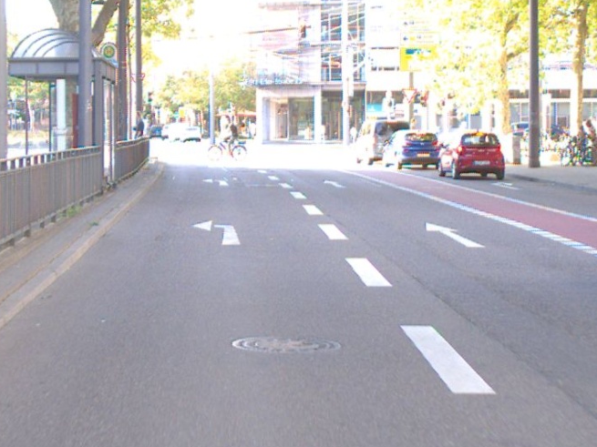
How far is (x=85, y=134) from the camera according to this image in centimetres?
2786

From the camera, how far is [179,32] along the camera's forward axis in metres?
56.7

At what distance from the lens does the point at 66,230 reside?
19963 millimetres

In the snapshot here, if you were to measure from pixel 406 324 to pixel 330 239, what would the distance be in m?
8.48

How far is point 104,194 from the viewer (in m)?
29.0

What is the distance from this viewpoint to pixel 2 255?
1542 centimetres

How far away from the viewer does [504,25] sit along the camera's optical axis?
71.1m

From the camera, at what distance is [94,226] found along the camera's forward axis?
2119cm

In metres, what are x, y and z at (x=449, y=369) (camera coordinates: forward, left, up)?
(9.61, -0.97, -0.89)

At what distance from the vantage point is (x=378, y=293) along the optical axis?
14.0m

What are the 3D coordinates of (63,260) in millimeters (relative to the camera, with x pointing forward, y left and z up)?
(16186, 2591, -390)

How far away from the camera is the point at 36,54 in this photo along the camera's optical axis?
3142 cm

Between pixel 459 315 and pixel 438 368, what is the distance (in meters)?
2.85

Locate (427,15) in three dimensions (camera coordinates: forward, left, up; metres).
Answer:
(67.45, -5.89, 9.14)
